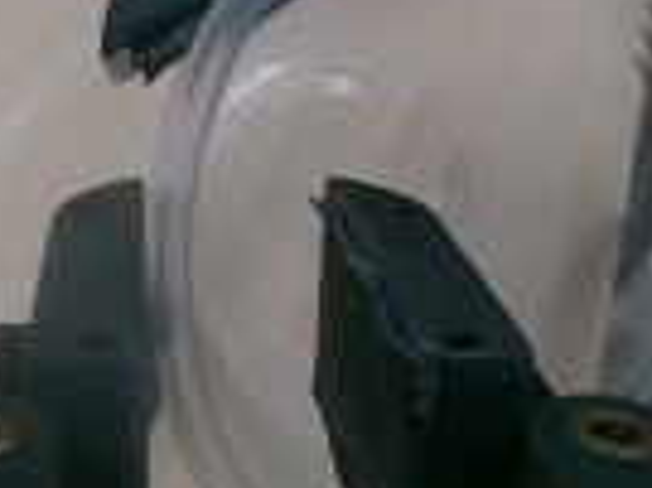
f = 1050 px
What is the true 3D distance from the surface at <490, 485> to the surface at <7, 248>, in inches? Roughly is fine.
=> Straight line: 5 in.
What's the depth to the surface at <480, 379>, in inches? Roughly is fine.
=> 3 in or so.
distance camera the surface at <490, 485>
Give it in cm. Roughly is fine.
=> The surface at <490, 485> sits about 8 cm away.
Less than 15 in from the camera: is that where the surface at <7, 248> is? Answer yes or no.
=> yes
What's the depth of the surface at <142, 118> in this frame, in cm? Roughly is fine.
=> Somewhere near 21 cm.
